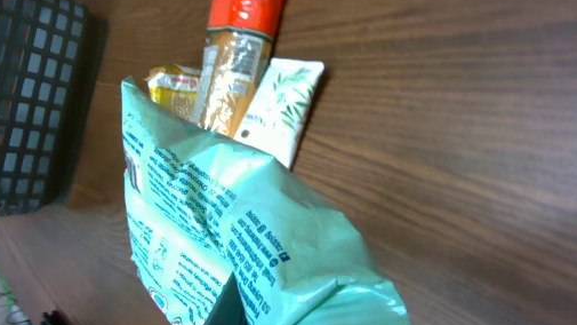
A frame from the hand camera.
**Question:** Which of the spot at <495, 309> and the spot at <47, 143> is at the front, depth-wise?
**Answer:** the spot at <495, 309>

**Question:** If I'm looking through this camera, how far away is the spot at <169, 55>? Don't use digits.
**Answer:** forty-nine centimetres

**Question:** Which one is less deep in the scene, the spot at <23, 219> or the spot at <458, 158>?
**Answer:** the spot at <458, 158>

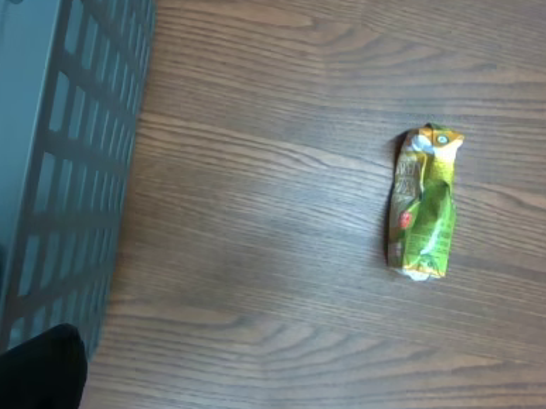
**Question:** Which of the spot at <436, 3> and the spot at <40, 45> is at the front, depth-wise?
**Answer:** the spot at <40, 45>

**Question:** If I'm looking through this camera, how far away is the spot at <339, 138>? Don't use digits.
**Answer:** forty-two centimetres

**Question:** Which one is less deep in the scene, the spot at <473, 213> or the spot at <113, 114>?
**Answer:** the spot at <113, 114>

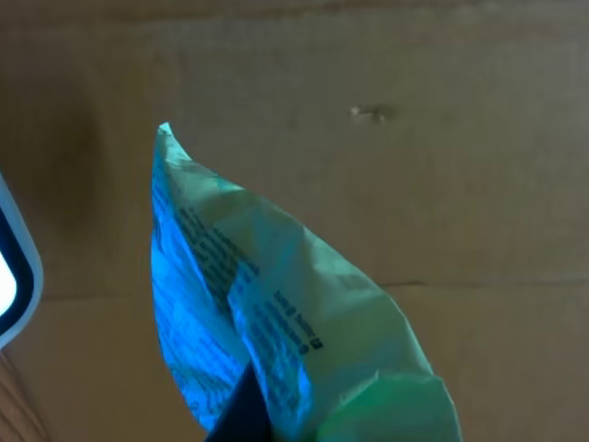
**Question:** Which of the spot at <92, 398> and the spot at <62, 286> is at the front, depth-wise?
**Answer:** the spot at <62, 286>

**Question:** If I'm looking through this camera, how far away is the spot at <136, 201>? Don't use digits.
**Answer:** twenty-two centimetres

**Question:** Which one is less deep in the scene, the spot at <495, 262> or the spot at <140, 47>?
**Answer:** the spot at <140, 47>

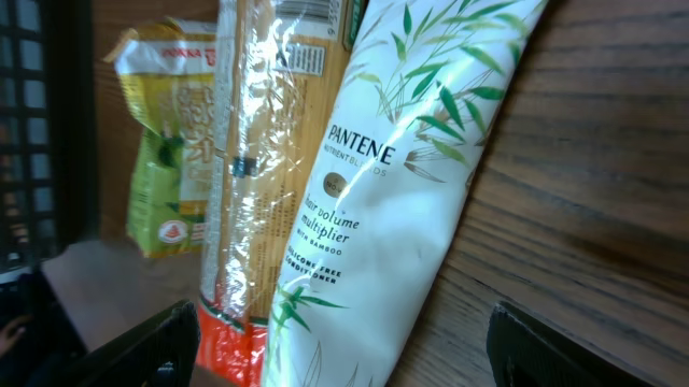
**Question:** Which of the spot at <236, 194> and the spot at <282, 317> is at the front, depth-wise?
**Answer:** the spot at <282, 317>

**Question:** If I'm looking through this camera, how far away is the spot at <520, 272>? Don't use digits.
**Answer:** thirteen centimetres

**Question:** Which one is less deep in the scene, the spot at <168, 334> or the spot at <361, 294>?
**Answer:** the spot at <168, 334>

